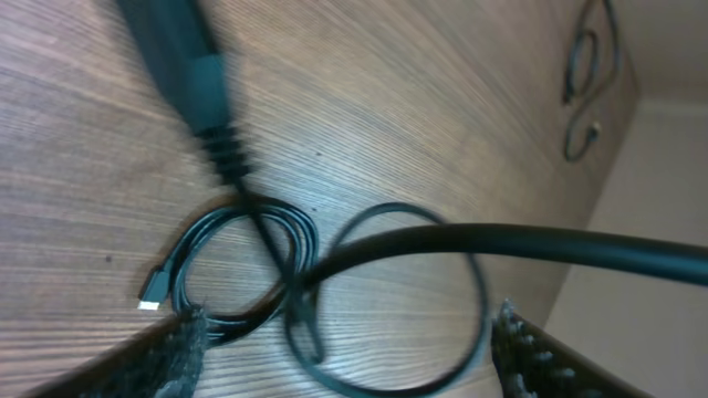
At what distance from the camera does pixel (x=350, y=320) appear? 0.354 m
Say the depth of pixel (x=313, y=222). 0.289 m
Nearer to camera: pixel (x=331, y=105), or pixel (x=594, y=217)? pixel (x=331, y=105)
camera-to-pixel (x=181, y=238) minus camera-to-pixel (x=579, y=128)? -0.359 m
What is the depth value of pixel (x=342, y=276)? 0.330 m
